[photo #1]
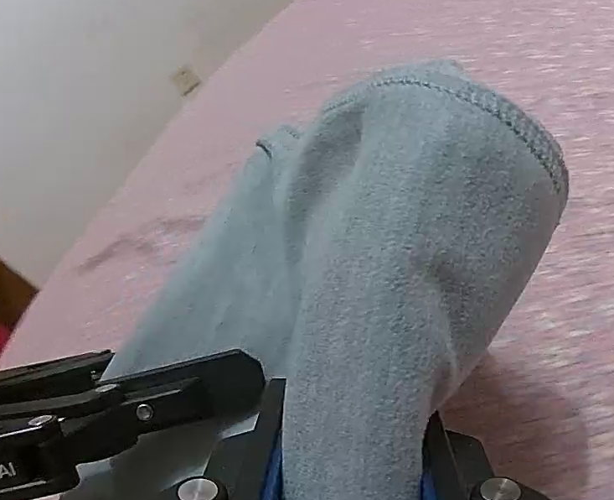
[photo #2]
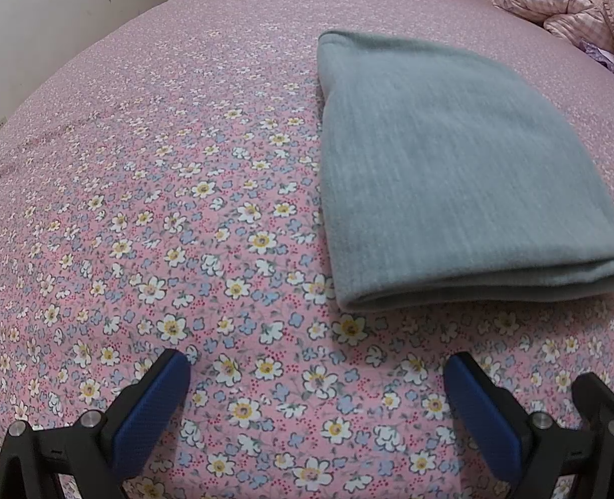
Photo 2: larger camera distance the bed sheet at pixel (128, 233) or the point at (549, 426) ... bed sheet at pixel (128, 233)
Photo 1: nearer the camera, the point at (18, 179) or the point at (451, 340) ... point at (451, 340)
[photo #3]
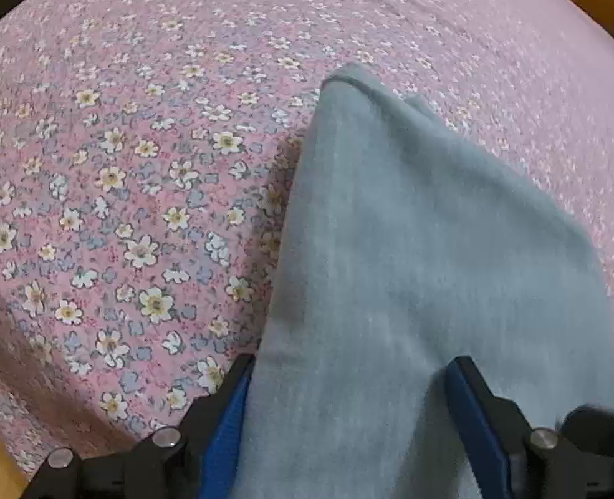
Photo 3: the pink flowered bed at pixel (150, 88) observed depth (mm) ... 144
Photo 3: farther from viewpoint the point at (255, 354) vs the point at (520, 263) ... point at (520, 263)
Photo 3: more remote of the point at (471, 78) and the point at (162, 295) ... point at (471, 78)
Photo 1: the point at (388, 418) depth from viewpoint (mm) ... 81
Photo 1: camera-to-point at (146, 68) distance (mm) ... 1504
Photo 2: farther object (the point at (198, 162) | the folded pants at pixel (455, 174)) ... point at (198, 162)
